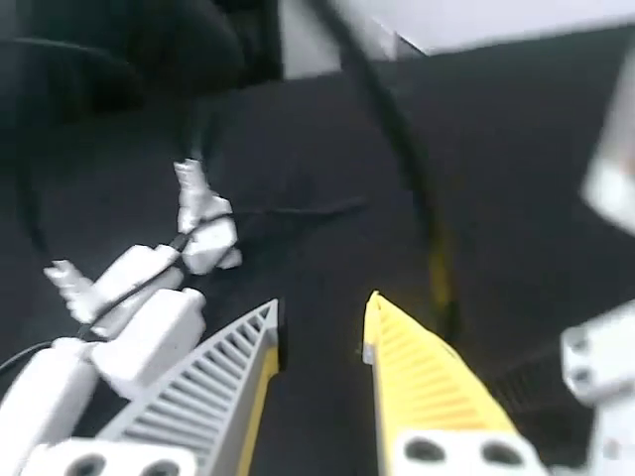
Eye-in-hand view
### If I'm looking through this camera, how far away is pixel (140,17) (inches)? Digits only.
15.8

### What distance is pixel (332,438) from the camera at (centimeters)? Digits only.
19.3

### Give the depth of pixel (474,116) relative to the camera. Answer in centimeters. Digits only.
36.8

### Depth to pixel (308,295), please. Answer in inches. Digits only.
9.7

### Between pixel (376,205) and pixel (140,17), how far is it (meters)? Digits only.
0.278

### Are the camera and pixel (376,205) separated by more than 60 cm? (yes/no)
no

